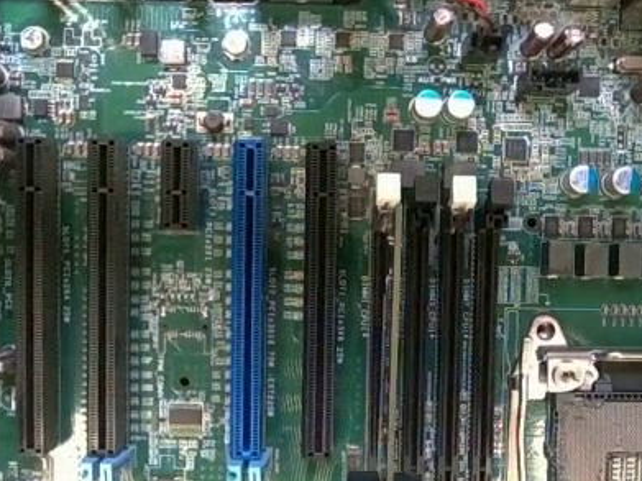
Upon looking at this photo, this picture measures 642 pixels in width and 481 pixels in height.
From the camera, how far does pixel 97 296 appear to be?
0.610 ft

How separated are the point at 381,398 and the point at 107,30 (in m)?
0.135

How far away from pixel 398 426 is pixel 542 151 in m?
0.092

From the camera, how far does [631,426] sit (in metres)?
0.188

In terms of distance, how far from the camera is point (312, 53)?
0.196 metres

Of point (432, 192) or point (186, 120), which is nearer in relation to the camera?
point (432, 192)

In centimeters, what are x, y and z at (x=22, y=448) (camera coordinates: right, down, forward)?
(-8.5, 5.9, 17.9)

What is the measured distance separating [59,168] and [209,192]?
44 mm

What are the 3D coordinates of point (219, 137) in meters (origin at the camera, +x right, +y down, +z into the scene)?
(-0.030, -0.030, 0.194)

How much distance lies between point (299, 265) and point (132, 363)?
58 mm

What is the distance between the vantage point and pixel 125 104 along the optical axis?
0.194m

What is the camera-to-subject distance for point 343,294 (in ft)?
0.630

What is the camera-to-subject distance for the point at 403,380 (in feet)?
0.618

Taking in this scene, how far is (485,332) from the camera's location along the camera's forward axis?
0.188 m

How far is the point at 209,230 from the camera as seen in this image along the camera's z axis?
19.3cm

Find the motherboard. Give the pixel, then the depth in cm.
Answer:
(207,371), 19.1 cm
